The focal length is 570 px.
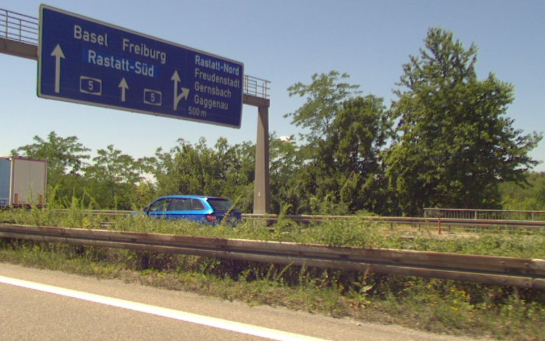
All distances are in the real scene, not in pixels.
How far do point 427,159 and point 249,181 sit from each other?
13455 millimetres

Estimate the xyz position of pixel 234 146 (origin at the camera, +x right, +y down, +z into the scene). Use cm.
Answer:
(-245, -151, 3612)

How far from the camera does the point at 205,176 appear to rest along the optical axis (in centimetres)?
3633

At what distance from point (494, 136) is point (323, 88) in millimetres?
10031

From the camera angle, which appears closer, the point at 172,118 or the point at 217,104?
the point at 172,118

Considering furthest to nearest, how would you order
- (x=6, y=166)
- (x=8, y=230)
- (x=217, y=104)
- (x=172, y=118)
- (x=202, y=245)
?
(x=6, y=166) → (x=217, y=104) → (x=172, y=118) → (x=8, y=230) → (x=202, y=245)

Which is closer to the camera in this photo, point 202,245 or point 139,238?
point 202,245

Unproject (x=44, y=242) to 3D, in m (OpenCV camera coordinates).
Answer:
(-4.65, 1.44, 11.12)

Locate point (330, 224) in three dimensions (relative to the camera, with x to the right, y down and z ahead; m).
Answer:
(0.78, 0.72, 7.94)

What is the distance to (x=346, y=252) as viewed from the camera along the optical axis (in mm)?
7370

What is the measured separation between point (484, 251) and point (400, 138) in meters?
24.4

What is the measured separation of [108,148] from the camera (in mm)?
45059

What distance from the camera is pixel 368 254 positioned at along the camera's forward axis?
23.5ft

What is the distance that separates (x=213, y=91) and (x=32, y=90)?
1007 cm

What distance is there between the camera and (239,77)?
1213 inches

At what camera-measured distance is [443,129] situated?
28.5 m

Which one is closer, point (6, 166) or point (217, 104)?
point (217, 104)

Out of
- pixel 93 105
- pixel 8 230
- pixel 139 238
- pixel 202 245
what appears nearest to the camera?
pixel 202 245

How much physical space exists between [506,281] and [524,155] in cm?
2376

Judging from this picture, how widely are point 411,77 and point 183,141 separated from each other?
18.8 meters

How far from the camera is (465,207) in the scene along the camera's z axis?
1183 inches

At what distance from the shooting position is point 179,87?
88.7ft

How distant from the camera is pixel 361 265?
7317 millimetres
